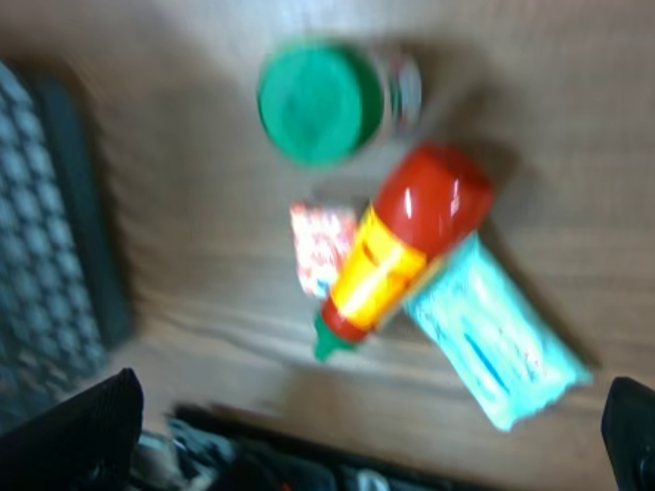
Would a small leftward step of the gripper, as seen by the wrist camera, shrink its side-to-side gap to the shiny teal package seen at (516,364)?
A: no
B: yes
A: no
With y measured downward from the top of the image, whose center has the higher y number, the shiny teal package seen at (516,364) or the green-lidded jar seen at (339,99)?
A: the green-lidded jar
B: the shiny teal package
B: the shiny teal package
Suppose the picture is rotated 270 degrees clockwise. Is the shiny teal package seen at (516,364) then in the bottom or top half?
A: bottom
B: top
B: top
